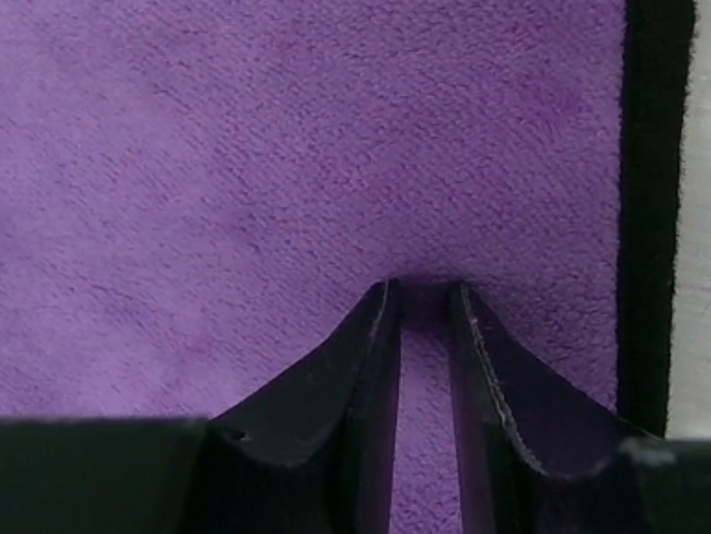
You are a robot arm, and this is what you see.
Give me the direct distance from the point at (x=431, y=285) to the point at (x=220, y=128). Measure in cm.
about 5.1 cm
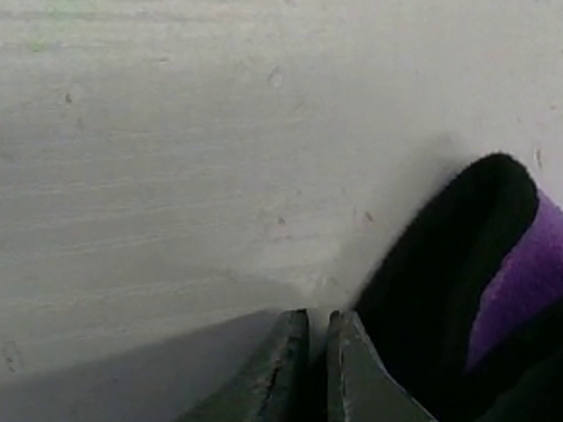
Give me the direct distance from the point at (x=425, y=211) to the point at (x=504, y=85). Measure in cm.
about 3.6 cm
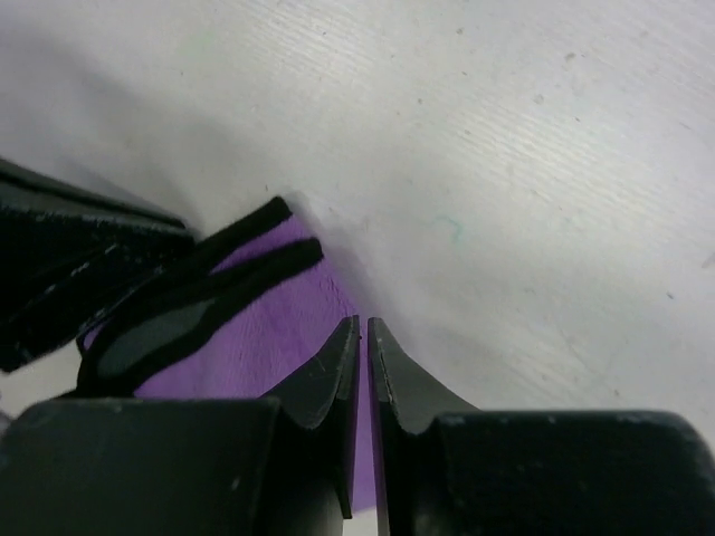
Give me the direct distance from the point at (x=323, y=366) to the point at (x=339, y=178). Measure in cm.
about 11.7 cm
